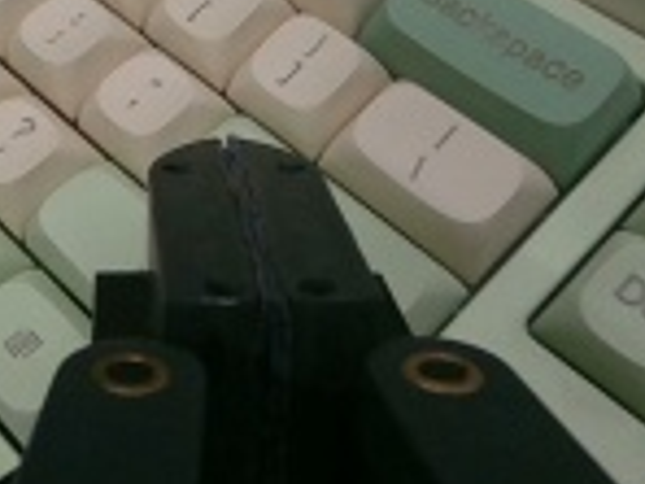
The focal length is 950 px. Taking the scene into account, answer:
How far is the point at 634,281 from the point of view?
123 mm

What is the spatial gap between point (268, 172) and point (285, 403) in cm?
3.1

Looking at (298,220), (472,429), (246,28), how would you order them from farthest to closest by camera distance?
(246,28) → (298,220) → (472,429)

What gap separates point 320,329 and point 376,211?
58 mm

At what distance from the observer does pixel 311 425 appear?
0.078 m

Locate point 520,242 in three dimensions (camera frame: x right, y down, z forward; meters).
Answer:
(0.025, 0.000, 0.132)

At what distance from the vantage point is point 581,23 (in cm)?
14.3

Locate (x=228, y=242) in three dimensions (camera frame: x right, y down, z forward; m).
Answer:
(-0.009, 0.000, 0.085)

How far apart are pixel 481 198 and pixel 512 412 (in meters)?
0.062

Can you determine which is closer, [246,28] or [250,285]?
[250,285]

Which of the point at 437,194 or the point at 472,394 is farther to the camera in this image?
the point at 437,194

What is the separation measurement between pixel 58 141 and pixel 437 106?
0.177 ft

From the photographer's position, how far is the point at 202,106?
5.36 inches

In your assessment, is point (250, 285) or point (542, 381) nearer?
point (250, 285)

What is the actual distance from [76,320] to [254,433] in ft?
0.180

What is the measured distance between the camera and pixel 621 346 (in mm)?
120

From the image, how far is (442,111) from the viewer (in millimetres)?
133

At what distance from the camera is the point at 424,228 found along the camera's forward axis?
0.129 metres

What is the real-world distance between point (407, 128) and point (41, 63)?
5.6cm

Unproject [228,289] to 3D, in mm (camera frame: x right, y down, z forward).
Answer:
(-8, 4, 78)

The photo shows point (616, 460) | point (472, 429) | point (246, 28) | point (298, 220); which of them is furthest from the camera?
point (246, 28)

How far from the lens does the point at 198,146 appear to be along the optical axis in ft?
0.355

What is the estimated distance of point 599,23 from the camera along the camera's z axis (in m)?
0.143
